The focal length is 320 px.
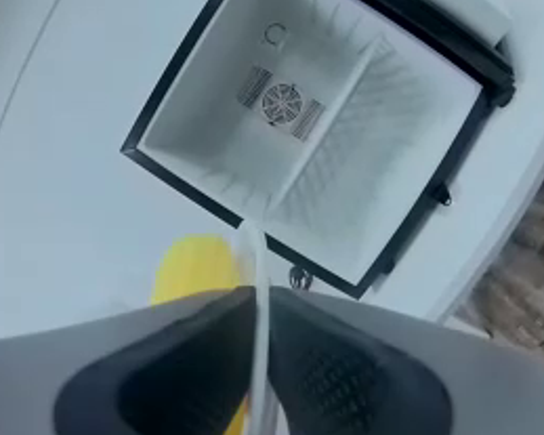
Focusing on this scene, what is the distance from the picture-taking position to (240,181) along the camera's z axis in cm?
62.1

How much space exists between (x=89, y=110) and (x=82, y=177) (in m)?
0.280

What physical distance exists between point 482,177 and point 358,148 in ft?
0.929

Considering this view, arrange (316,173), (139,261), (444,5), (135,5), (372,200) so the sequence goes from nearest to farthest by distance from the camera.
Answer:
(444,5) < (372,200) < (316,173) < (135,5) < (139,261)

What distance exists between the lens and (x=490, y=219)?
0.361 m

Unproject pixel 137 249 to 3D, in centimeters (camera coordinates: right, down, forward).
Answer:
(-54.3, 14.4, 127.1)

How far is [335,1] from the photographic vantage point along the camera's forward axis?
40.5 cm

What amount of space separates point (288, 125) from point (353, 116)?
139mm

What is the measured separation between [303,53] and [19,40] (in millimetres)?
1327

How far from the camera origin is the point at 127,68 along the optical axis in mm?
1054

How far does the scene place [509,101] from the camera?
0.399m

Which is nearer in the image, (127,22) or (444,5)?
(444,5)

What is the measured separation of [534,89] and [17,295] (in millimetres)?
2035

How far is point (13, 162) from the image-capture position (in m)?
1.196

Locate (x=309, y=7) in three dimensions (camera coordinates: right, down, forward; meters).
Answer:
(0.070, -0.363, 0.472)

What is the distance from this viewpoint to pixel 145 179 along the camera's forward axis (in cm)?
118.4

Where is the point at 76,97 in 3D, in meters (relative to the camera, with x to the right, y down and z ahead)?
(-0.801, -0.448, 1.098)

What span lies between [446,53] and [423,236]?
28.2 cm

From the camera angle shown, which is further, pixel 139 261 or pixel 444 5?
pixel 139 261

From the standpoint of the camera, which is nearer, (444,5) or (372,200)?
(444,5)

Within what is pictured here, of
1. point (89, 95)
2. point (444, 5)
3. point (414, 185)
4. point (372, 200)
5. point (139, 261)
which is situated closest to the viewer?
point (444, 5)

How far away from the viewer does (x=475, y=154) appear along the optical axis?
0.439 metres

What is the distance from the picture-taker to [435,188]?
0.465 m
